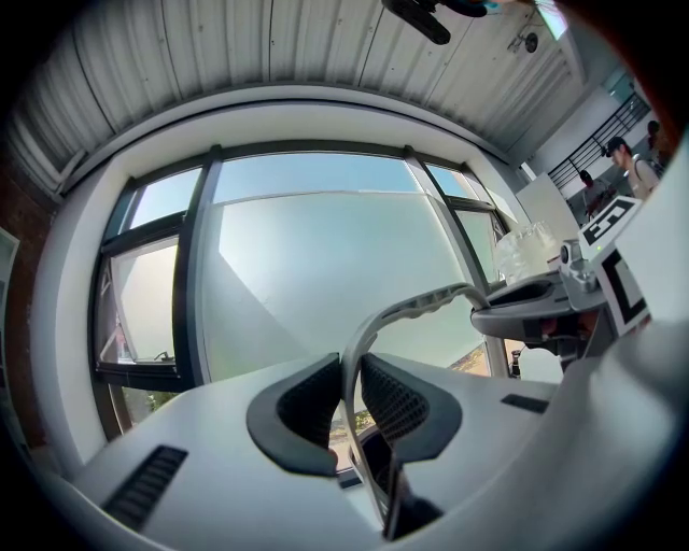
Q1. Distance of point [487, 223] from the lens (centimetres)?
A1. 131.2 centimetres.

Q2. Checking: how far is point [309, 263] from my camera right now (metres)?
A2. 0.802 metres.

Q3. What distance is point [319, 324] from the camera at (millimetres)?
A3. 718 millimetres.

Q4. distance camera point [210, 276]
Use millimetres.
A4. 673 millimetres.

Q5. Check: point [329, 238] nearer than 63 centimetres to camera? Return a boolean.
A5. False

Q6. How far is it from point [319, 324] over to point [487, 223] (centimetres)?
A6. 183.2 centimetres.

